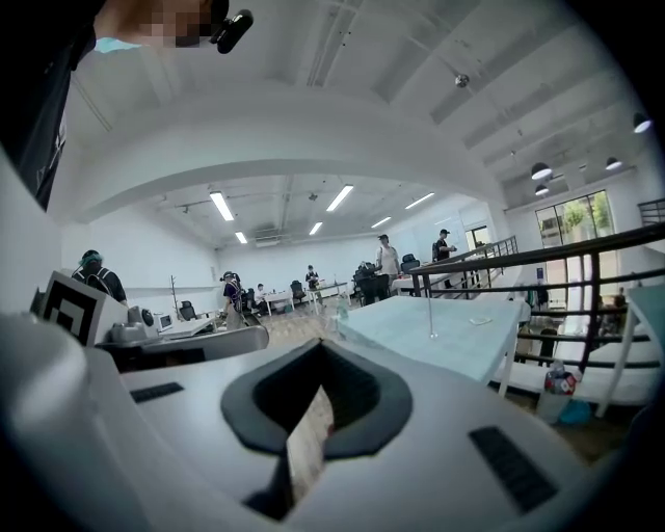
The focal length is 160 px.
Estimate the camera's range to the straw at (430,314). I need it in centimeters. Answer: About 64.3 cm
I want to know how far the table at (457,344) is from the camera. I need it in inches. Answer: About 18.8 in
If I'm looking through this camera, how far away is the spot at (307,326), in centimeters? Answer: About 345.5 cm
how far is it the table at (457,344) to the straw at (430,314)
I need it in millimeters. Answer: About 189 mm
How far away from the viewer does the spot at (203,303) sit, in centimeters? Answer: About 392.2 cm
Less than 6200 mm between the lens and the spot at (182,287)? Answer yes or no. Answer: Yes
